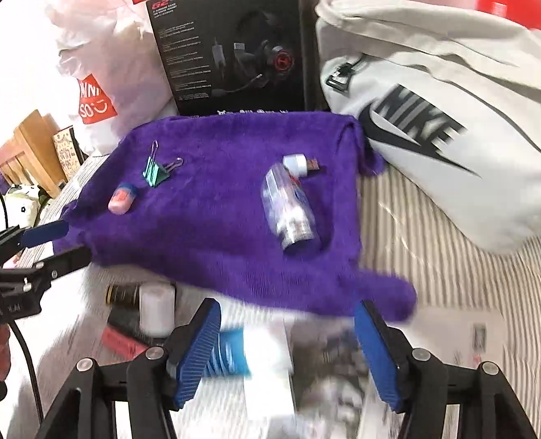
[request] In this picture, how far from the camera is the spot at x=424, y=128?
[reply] 7.3in
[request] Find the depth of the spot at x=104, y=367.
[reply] 2.5in
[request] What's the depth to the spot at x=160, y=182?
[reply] 11.7in
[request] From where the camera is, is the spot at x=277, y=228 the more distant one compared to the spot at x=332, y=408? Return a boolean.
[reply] true
